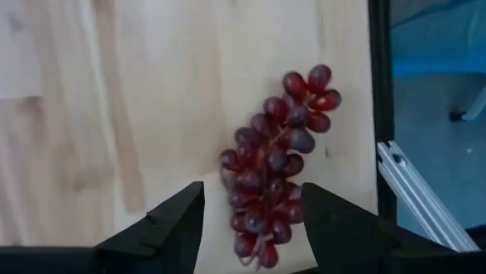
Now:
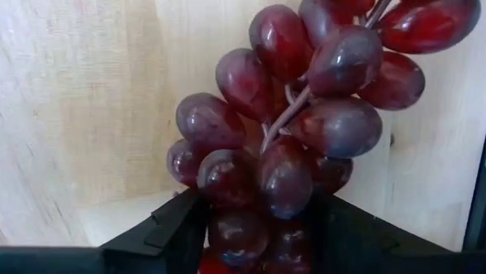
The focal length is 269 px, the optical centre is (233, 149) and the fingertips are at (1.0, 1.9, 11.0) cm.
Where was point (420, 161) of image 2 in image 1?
[342, 164]
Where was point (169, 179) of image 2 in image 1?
[221, 167]
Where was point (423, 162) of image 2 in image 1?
[344, 165]
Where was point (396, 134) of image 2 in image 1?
[328, 151]
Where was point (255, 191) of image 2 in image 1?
[265, 163]
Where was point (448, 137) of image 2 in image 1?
[353, 153]
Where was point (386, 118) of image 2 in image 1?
[317, 138]
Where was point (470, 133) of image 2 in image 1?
[366, 153]
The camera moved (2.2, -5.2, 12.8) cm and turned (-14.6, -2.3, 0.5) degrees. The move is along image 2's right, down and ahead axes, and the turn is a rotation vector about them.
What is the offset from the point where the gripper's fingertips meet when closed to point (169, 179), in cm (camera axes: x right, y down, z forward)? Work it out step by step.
Same point in image 1: (221, 167)
Lens distortion: small
Without the rotation = (221, 167) rotated by (14.6, 2.3, -0.5) degrees = (232, 98)
Disparity in y = 98 - 179 = -81 px
Pixels from centre = 98 - 149 = -51 px
Depth = (focal length * move down - pixels from centre * move ahead) / disparity = (269 * (-5.2) - (-51) * 12.8) / (-81) = (-1398.8 - (-652.8)) / (-81) = -746 / (-81) = 9.2 cm
Right of the camera = (x - centre x) * depth / focal length = (169 - 233) * 9.2 / 269 = -2.2 cm
Down from the camera = (y - centre y) * depth / focal length = (179 - 149) * 9.2 / 269 = 1.0 cm
Offset = (right, down, depth) - fingertips = (-2.2, 1.0, 9.2) - (1.0, 1.9, 11.0) = (-3.2, -0.9, -1.8) cm
Between the fingers? maybe
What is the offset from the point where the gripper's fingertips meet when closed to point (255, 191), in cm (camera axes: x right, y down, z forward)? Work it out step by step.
Same point in image 1: (265, 163)
Lens distortion: small
Without the rotation = (265, 163) rotated by (14.6, 2.3, -0.5) degrees = (277, 93)
Disparity in y = 93 - 191 = -98 px
Pixels from centre = 93 - 149 = -56 px
Depth = (focal length * move down - pixels from centre * move ahead) / disparity = (269 * (-5.2) - (-56) * 12.8) / (-98) = (-1398.8 - (-716.8)) / (-98) = -682 / (-98) = 7.0 cm
Right of the camera = (x - centre x) * depth / focal length = (255 - 233) * 7.0 / 269 = 0.6 cm
Down from the camera = (y - centre y) * depth / focal length = (191 - 149) * 7.0 / 269 = 1.1 cm
Offset = (right, down, depth) - fingertips = (0.6, 1.1, 7.0) - (1.0, 1.9, 11.0) = (-0.4, -0.8, -4.0) cm
Between the fingers? no
